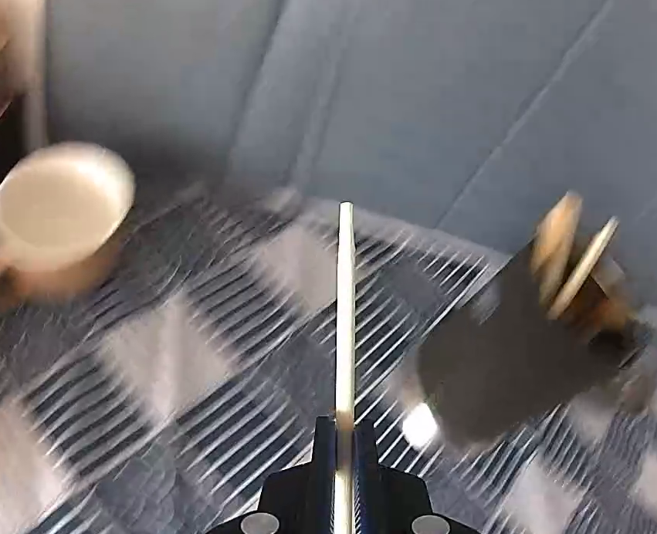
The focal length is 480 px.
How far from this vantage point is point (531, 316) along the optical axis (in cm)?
25.1

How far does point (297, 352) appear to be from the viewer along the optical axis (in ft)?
1.13

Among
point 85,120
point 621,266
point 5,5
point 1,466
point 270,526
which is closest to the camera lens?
point 270,526

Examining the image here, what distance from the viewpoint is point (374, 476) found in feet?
0.29

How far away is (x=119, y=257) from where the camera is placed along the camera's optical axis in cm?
33.4

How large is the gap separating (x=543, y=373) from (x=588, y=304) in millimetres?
83

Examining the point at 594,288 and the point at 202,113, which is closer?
the point at 594,288

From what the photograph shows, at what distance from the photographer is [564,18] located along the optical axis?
27.4 centimetres

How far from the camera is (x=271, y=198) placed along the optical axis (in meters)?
0.42

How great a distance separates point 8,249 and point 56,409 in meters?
0.10

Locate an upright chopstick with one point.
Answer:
[346, 292]

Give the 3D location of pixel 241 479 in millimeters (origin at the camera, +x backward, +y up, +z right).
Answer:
(-275, -133, -56)

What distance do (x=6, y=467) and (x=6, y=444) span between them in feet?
0.05

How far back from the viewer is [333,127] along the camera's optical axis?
1.209ft

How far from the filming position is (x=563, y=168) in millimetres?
388

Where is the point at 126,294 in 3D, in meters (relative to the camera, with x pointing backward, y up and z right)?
(-0.319, -0.017, -0.145)

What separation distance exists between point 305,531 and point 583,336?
21.1 centimetres

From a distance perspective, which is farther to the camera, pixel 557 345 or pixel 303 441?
pixel 303 441
